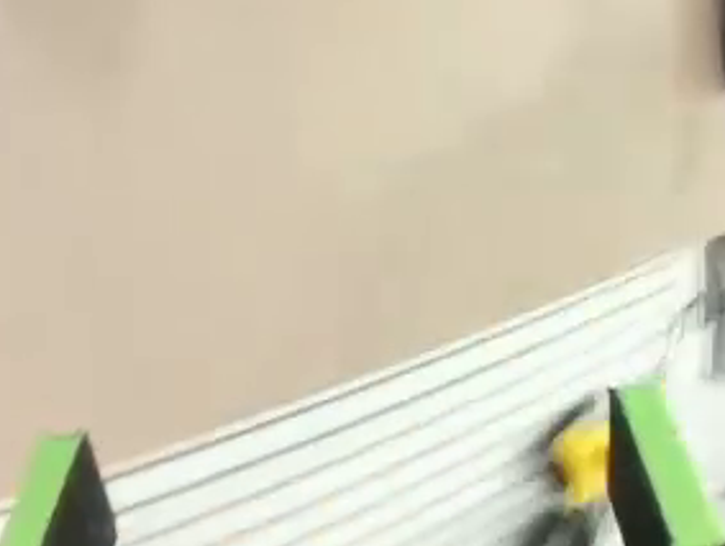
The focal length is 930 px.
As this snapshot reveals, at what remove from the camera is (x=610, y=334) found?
3.543ft

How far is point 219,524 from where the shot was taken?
751mm

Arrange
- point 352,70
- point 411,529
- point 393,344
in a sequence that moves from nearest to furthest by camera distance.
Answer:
point 352,70 → point 393,344 → point 411,529

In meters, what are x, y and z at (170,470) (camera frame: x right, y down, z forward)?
(-0.150, 0.157, 0.714)

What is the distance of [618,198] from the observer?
802 millimetres

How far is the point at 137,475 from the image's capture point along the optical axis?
693 millimetres

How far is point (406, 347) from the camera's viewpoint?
657 millimetres

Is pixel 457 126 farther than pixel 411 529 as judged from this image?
No

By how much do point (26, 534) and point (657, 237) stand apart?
2.668 ft

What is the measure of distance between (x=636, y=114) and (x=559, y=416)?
386mm

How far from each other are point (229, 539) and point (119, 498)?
118 millimetres

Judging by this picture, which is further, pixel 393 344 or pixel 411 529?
pixel 411 529

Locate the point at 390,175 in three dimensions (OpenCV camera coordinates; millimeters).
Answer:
(19, -65, 618)

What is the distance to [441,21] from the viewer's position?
0.62 metres

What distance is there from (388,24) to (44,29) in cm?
23.7

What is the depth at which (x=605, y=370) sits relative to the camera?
1.08 metres

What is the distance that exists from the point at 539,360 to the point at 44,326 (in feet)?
2.07

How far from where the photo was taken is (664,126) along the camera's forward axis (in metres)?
0.83

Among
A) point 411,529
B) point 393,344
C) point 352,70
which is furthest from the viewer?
point 411,529

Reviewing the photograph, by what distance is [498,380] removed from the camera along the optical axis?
952 millimetres

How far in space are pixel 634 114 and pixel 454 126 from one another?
23.1cm

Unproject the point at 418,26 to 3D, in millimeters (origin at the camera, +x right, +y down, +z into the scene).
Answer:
(39, -165, 613)
